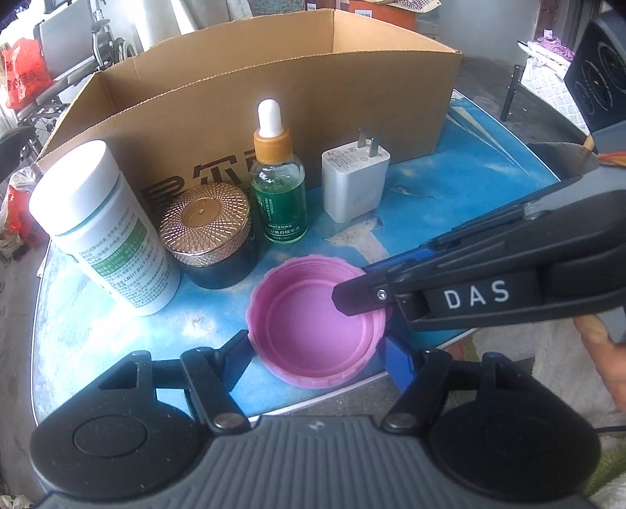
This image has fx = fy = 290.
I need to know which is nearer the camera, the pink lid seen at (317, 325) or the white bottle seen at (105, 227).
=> the white bottle
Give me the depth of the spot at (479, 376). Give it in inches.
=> 3.0 inches
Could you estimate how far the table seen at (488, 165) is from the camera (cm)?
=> 27.6 centimetres
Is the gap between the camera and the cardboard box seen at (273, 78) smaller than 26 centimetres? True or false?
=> true
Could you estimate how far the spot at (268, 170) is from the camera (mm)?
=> 161 millimetres
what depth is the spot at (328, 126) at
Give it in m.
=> 0.195 metres
